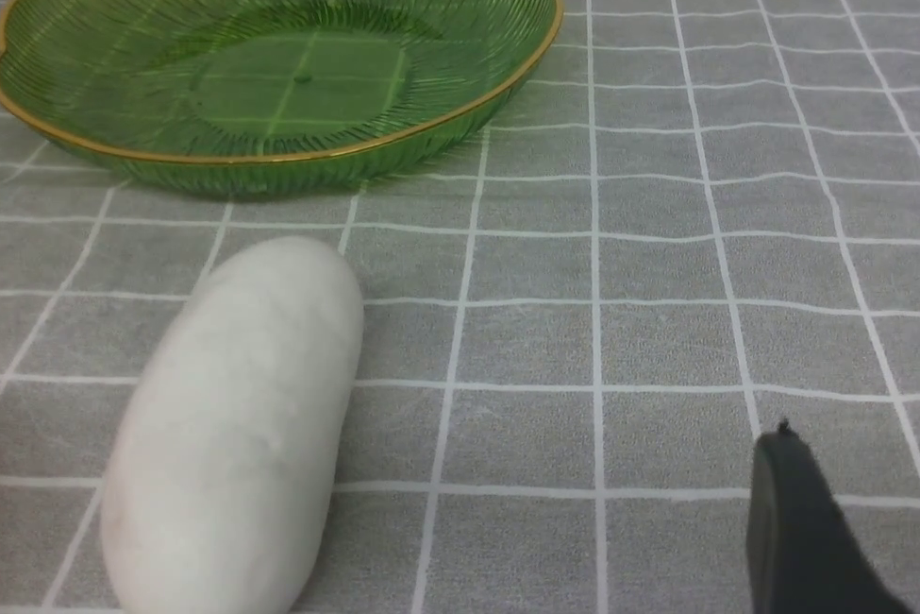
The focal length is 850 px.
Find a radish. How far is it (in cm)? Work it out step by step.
Position in the image: (219, 478)
Edges: (128, 407), (336, 450)
Size in pixels = √((336 - 128)² + (450 - 407)²) = 212 px
Actual size ≈ 5.2 cm
Distance = focal length · actual size / size in pixels = 850 · 5.2 / 212 = 20.8 cm
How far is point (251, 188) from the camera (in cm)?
32.7
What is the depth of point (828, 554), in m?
0.085
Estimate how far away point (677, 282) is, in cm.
30.8
